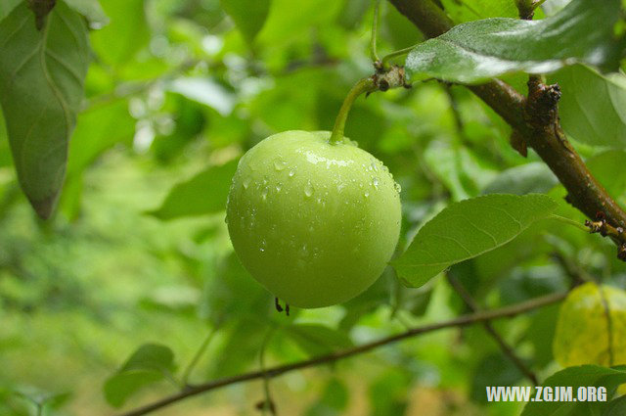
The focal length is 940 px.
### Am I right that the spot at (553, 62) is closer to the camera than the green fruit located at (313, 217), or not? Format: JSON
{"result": true}

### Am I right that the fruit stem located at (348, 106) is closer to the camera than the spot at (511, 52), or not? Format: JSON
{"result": false}

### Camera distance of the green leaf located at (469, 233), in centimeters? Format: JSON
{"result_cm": 29.5}

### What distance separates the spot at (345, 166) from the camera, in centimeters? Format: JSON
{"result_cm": 29.6}

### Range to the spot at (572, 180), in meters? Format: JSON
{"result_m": 0.306}

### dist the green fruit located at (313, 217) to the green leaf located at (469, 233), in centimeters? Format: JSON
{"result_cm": 4.9}

